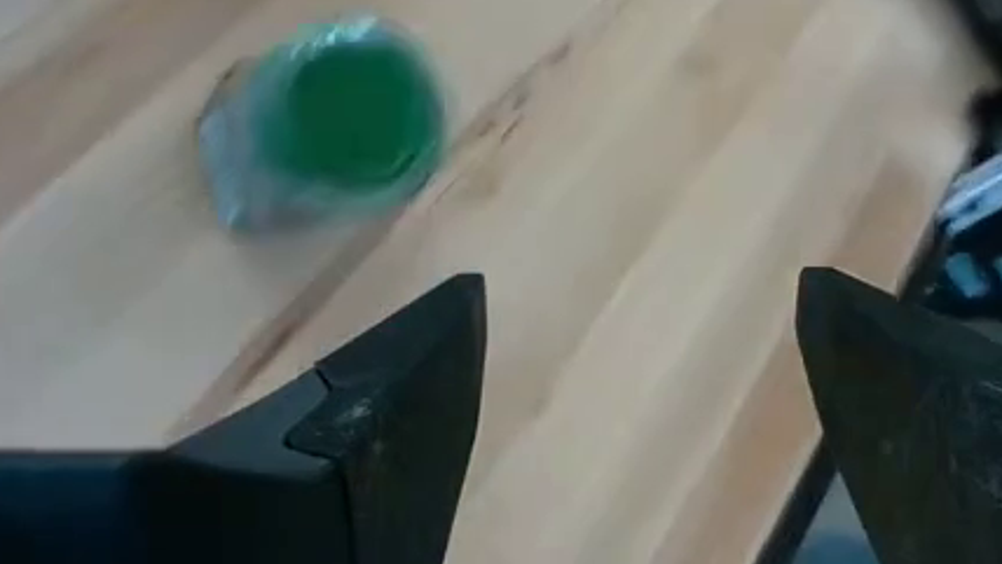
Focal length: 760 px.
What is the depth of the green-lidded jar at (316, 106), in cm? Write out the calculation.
Physical span ≈ 3.9 cm
Endpoints: (299, 36), (343, 211)
Span in the image = √((343 − 299)² + (211 − 36)²) = 180 px
Depth = focal length × physical span / span in the image = 760 × 3.9 / 180 = 16.5 cm
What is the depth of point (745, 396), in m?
0.35
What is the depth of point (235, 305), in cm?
24.8
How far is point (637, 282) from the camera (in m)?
0.33
